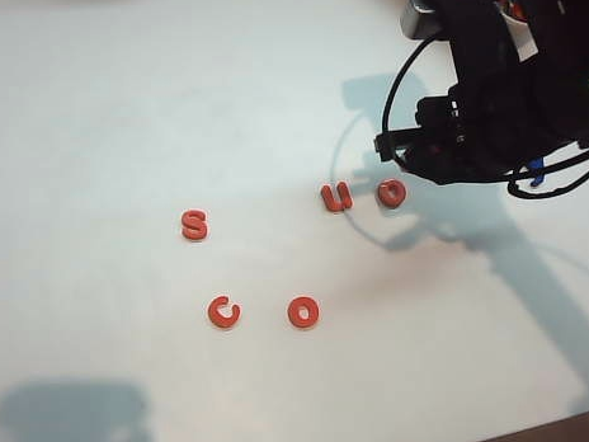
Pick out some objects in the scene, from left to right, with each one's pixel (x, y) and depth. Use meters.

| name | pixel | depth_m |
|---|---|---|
| red plastic letter | [194, 227] | 0.455 |
| red plastic letter | [222, 321] | 0.439 |
| red plastic letter | [295, 306] | 0.456 |
| red plastic letter | [345, 202] | 0.492 |

